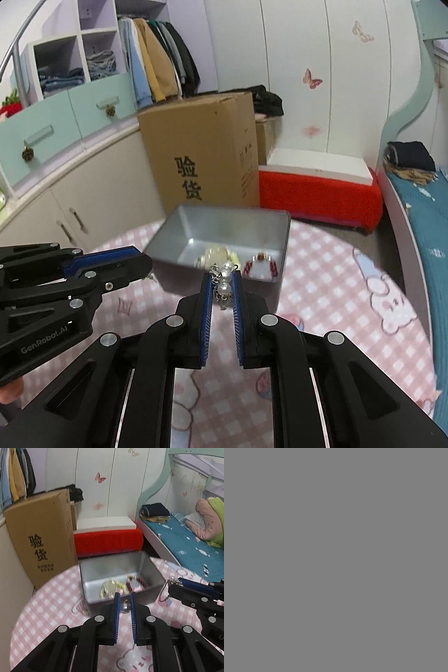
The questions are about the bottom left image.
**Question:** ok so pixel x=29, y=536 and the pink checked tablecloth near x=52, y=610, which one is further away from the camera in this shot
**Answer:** Pixel x=29, y=536.

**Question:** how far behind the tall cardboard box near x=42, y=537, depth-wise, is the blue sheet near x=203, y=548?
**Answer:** About 261mm.

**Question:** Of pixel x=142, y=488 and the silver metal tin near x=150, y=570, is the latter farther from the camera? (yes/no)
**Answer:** No.

